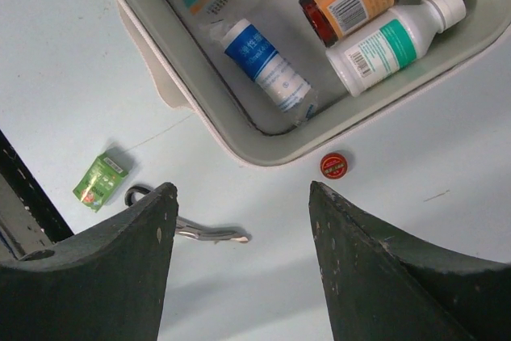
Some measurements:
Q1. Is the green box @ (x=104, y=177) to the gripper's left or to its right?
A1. Left.

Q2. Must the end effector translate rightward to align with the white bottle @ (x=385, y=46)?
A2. Yes.

